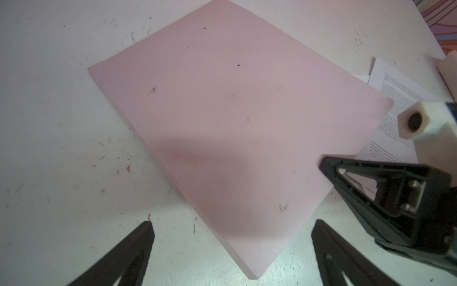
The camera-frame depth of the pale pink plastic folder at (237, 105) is 19.4 cm.
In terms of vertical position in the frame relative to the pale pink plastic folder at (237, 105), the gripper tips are further down.
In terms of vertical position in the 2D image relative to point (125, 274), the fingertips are further up.
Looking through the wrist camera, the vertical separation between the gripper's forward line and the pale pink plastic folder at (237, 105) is 3.6 cm up.
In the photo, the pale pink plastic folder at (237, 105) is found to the right of the gripper.
